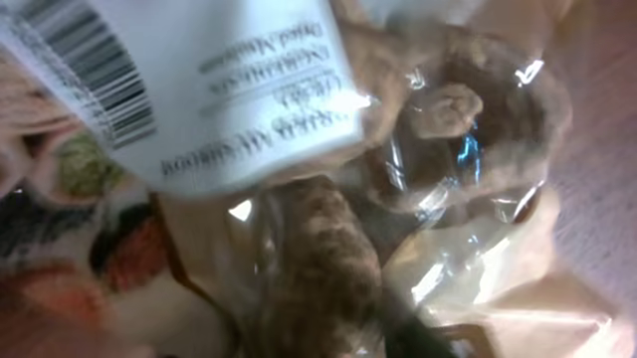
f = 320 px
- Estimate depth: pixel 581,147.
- 11.7 centimetres
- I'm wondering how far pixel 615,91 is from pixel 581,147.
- 2.1 centimetres
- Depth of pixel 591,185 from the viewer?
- 12.3 centimetres
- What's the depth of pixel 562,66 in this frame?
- 10.7 centimetres
